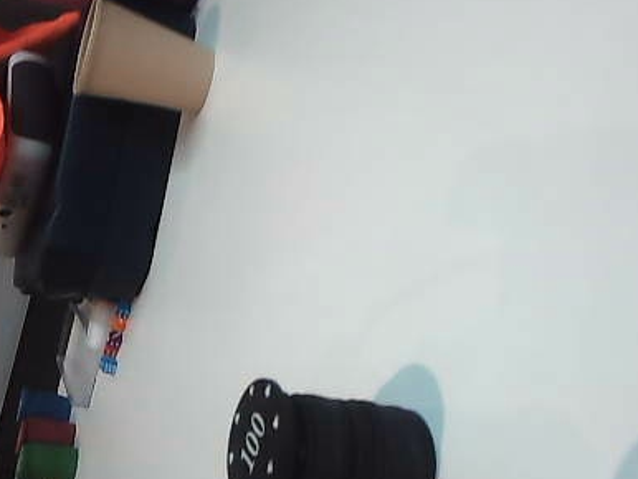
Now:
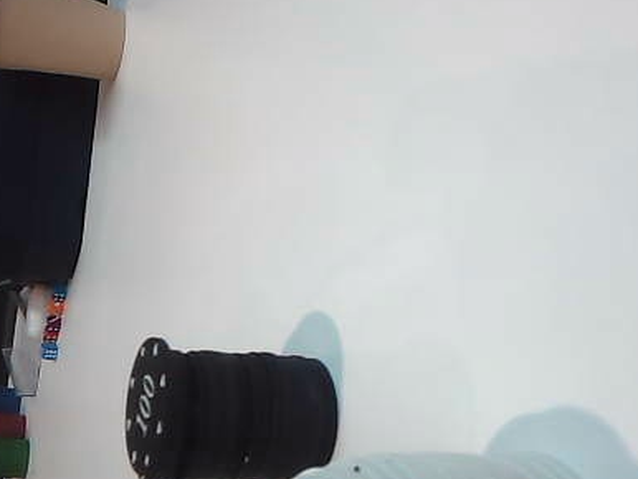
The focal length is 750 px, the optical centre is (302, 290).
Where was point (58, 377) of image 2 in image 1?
[115, 391]
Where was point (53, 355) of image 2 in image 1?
[112, 370]
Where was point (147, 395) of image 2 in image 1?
[256, 433]
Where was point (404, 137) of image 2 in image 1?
[526, 207]
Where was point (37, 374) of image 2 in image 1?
[92, 385]
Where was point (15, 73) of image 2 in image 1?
[104, 98]
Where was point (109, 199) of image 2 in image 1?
[185, 225]
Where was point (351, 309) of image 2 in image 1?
[456, 367]
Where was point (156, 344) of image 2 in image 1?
[268, 385]
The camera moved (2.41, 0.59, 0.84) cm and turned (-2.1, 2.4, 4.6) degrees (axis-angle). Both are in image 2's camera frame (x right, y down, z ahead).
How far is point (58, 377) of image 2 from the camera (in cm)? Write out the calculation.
Same point in image 1: (115, 391)
Lens distortion: small
Without the rotation = (115, 391) rotated by (2.1, -2.4, -4.6) degrees = (90, 380)
Disparity in x = 90 - 58 = 32 px
Pixels from centre = 90 - 302 = -212 px
Depth = (focal length * move right - pixels from centre * move ahead) / disparity = (750 * 2.41 - (-212) * 0.84) / 32 = (1807.5 - (-178.08)) / 32 = 1985.58 / 32 = 62.0 cm
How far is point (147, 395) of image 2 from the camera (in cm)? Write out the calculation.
Same point in image 1: (256, 433)
Lens distortion: small
Without the rotation = (256, 433) rotated by (2.1, -2.4, -4.6) degrees = (235, 410)
Disparity in x = 235 - 147 = 88 px
Pixels from centre = 235 - 302 = -67 px
Depth = (focal length * move right - pixels from centre * move ahead) / disparity = (750 * 2.41 - (-67) * 0.84) / 88 = (1807.5 - (-56.28)) / 88 = 1863.78 / 88 = 21.2 cm
